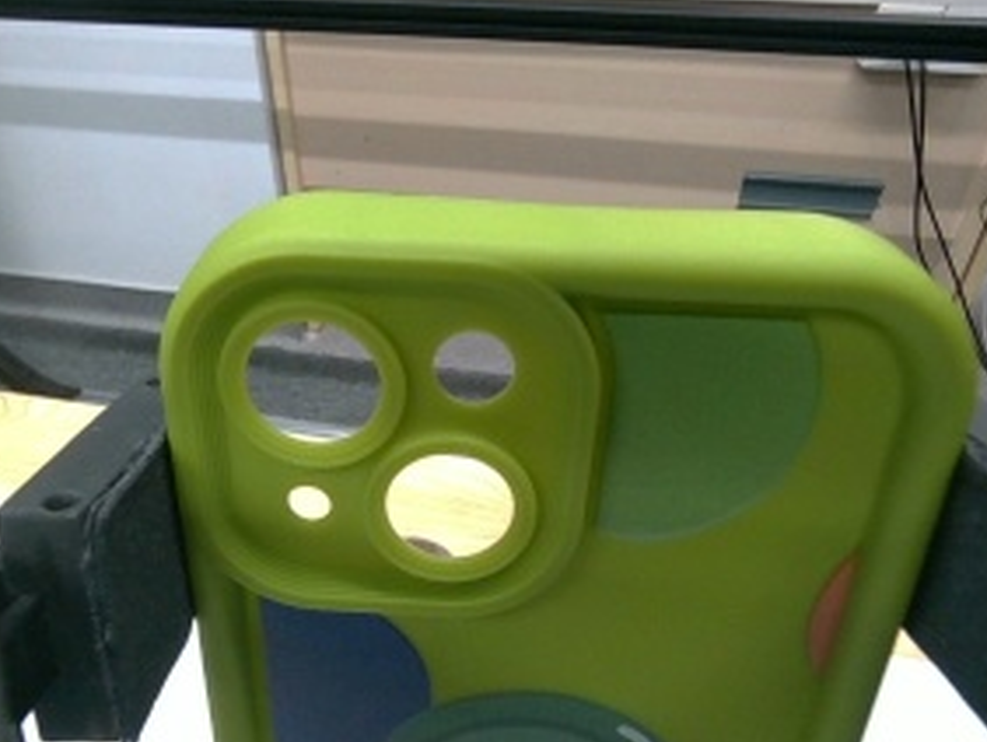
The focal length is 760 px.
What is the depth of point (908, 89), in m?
1.107
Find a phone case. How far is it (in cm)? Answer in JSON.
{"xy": [572, 568], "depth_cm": 7.4}
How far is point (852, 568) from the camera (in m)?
0.071
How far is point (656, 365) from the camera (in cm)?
6.4
